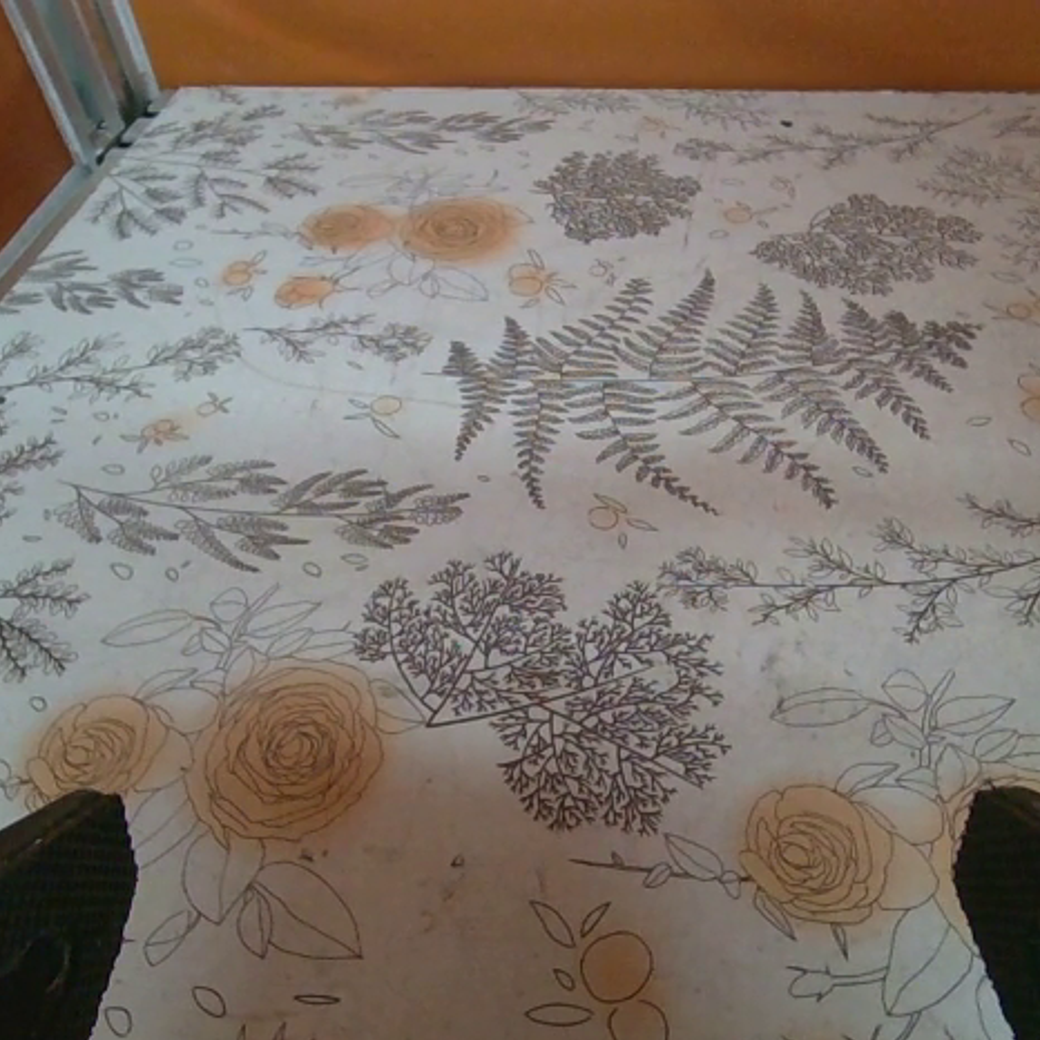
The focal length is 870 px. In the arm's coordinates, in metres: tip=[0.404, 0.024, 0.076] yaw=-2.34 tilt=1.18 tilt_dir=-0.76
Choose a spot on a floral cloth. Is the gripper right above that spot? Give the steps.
Floral cloth: at (550, 530)
Where the gripper would land: (556, 995)
Offset right in the image ≈ 0.001 m
Offset up in the image ≈ 0.104 m
Image right, in the arm's axes = (cos(yaw), sin(yaw)) = (cos(-2.34), sin(-2.34)) = (-0.696, -0.718)
Image up, in the arm's axes = (-sin(yaw), cos(yaw)) = (0.718, -0.696)
Move = offset right × image right + offset up × image up = 0.001 × (-0.696, -0.718) + 0.104 × (0.718, -0.696) = (0.074, -0.073) m
Target = tip + move = (0.404, 0.024) + (0.074, -0.073) = (0.478, -0.049) m
Length of the move = √(0.074² + (-0.073)²) = 0.104 m
Lined up (within 0.02 m)? 0.104 ≥ 0.02, so no
